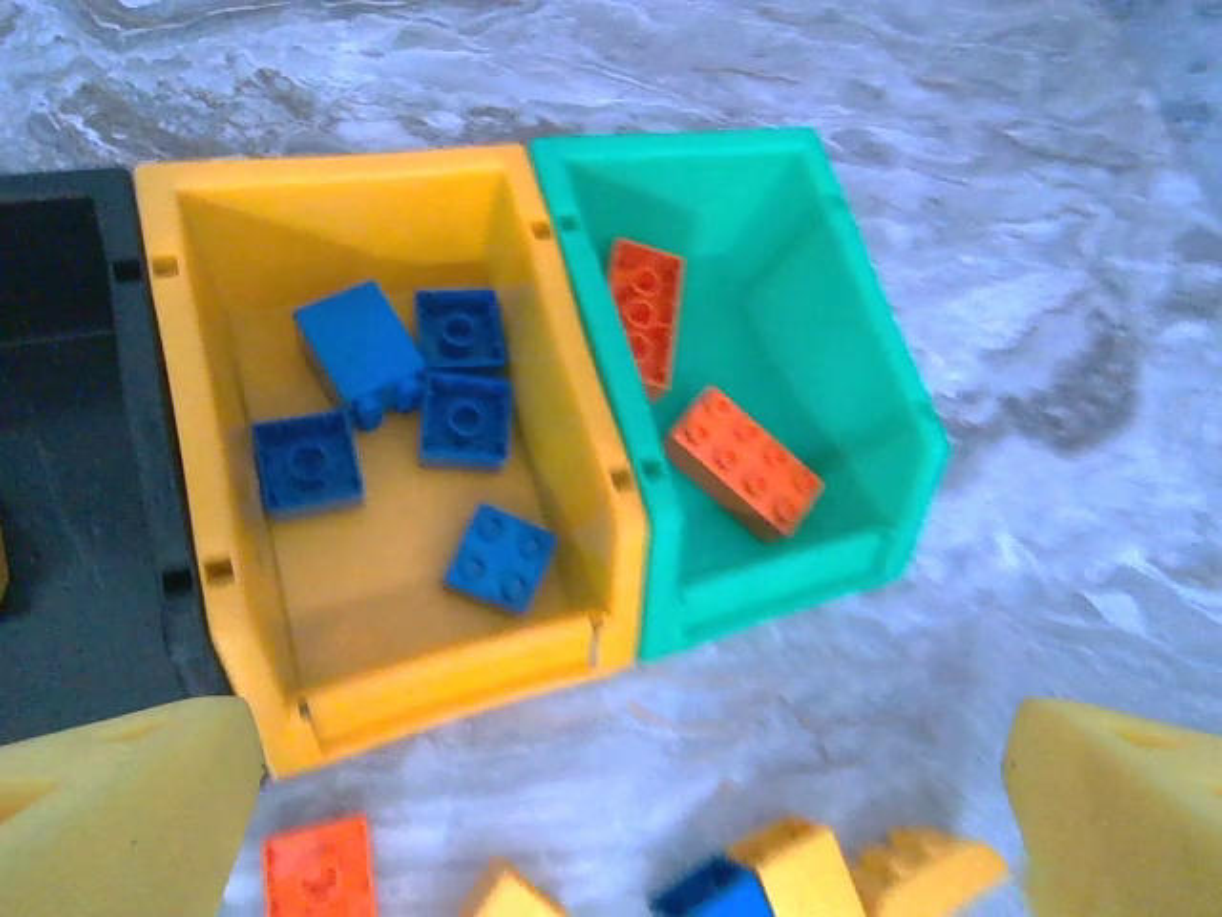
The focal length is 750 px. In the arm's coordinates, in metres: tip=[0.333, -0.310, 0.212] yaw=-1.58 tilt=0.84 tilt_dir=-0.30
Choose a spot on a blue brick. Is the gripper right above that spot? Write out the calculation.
Blue brick: pixel (713, 891)
Going straight down, the gripper lands at: (468, 734)
Error right in the image ≈ 0.083 m
Error up in the image ≈ -0.050 m
Image right, in the arm's axes = (cos(yaw), sin(yaw)) = (cos(-1.58), sin(-1.58)) = (-0.009, -1.000)
Image up, in the arm's axes = (-sin(yaw), cos(yaw)) = (1.000, -0.009)
Move = error right × image right + error up × image up = 0.083 × (-0.009, -1.000) + (-0.050) × (1.000, -0.009) = (-0.051, -0.083) m
Target = tip + move = (0.333, -0.310) + (-0.051, -0.083) = (0.282, -0.393) m
Distance to move = √((-0.051)² + (-0.083)²) = 0.097 m
Lined up (within 0.02 m)? 0.097 ≥ 0.02, so no
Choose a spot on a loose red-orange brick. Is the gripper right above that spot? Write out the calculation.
Loose red-orange brick: pixel (321, 872)
Going straight down, the gripper lands at: (468, 734)
Error right in the image ≈ -0.045 m
Error up in the image ≈ -0.041 m
Image right, in the arm's axes = (cos(yaw), sin(yaw)) = (cos(-1.58), sin(-1.58)) = (-0.009, -1.000)
Image up, in the arm's axes = (-sin(yaw), cos(yaw)) = (1.000, -0.009)
Move = error right × image right + error up × image up = -0.045 × (-0.009, -1.000) + (-0.041) × (1.000, -0.009) = (-0.041, 0.045) m
Target = tip + move = (0.333, -0.310) + (-0.041, 0.045) = (0.292, -0.265) m
Distance to move = √((-0.041)² + 0.045²) = 0.061 m
Lined up (within 0.02 m)? 0.061 ≥ 0.02, so no
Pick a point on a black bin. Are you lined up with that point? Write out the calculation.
Black bin: pixel (58, 438)
Going straight down, the gripper lands at: (468, 734)
Error right in the image ≈ -0.149 m
Error up in the image ≈ 0.096 m
Image right, in the arm's axes = (cos(yaw), sin(yaw)) = (cos(-1.58), sin(-1.58)) = (-0.009, -1.000)
Image up, in the arm's axes = (-sin(yaw), cos(yaw)) = (1.000, -0.009)
Move = error right × image right + error up × image up = -0.149 × (-0.009, -1.000) + 0.096 × (1.000, -0.009) = (0.097, 0.148) m
Target = tip + move = (0.333, -0.310) + (0.097, 0.148) = (0.430, -0.162) m
Distance to move = √(0.097² + 0.148²) = 0.177 m
Lined up (within 0.02 m)? 0.177 ≥ 0.02, so no
